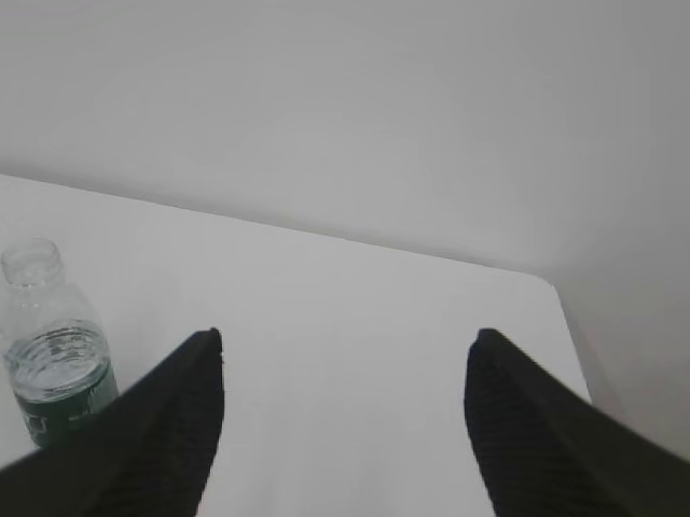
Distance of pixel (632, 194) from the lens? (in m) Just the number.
0.570
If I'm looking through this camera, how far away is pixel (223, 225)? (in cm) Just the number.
62.9
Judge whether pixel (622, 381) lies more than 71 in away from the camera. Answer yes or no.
No.
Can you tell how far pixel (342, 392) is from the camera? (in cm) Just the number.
46.4
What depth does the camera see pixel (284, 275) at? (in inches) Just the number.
22.7
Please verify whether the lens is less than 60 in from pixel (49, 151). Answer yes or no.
Yes.
